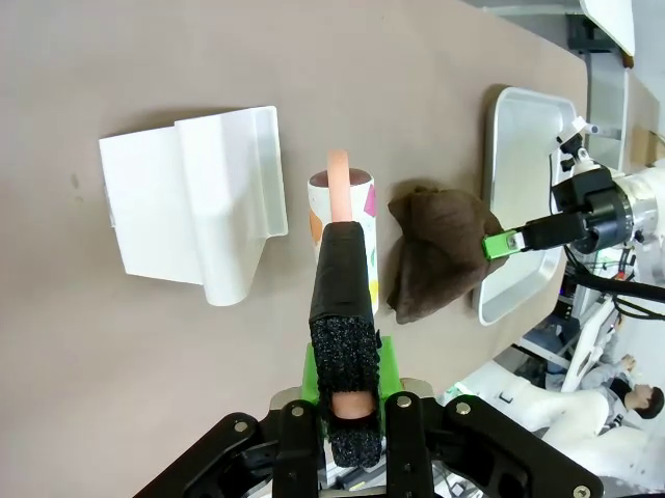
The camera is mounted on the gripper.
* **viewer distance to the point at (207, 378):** 33.1 centimeters.
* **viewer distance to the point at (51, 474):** 25.0 centimeters.
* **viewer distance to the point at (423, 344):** 52.6 centimeters.
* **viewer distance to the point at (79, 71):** 18.6 centimeters.
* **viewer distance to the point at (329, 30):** 28.6 centimeters.
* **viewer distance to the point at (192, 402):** 32.9 centimeters.
